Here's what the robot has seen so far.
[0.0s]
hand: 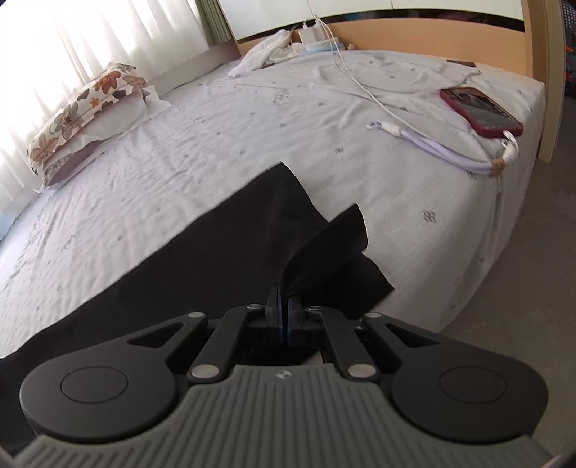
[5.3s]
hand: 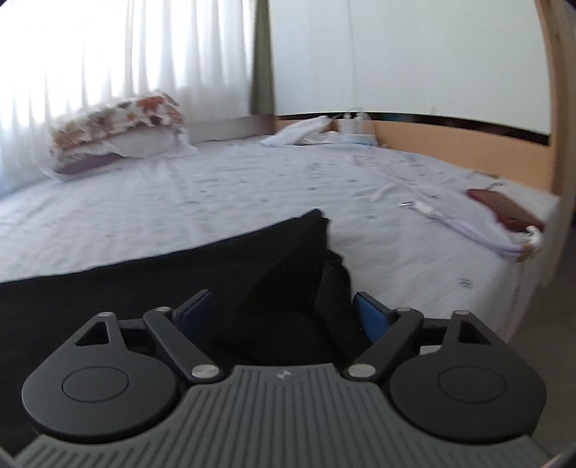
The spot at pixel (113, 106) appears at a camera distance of 98.3 cm.
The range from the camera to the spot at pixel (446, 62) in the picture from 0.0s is 44.9 cm.
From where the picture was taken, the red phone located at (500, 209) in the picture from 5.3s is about 29.5 cm away.
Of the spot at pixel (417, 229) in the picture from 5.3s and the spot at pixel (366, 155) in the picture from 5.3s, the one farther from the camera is the spot at pixel (366, 155) in the picture from 5.3s.
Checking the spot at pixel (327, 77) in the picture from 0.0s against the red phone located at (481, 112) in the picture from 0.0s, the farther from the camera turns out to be the spot at pixel (327, 77) in the picture from 0.0s.
